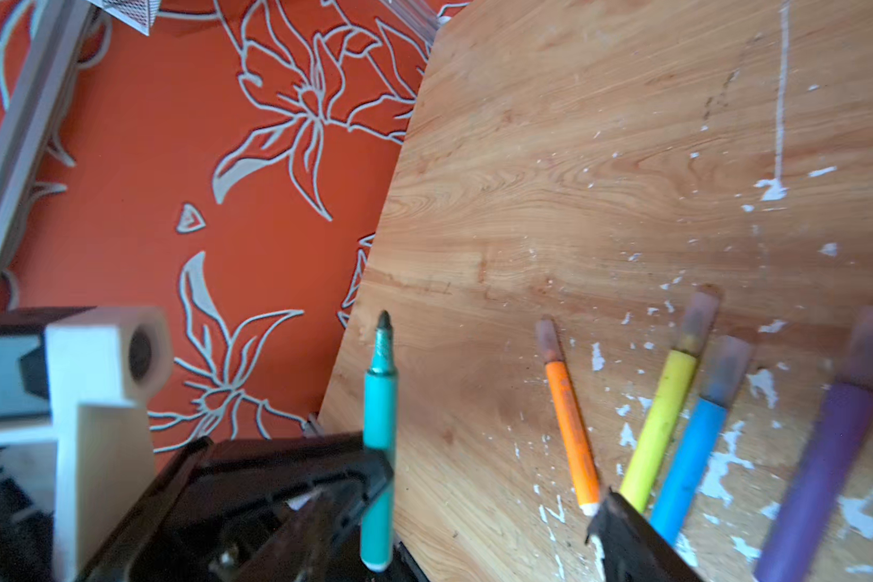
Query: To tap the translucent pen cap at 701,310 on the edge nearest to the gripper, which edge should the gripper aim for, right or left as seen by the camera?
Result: left
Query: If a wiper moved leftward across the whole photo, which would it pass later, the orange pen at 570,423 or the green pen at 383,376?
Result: the green pen
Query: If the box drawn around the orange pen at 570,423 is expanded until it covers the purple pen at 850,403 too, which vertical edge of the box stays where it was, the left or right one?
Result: left
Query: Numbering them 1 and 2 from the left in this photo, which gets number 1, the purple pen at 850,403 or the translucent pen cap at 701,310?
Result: the translucent pen cap
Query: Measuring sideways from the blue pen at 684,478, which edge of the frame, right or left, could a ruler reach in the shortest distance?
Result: right
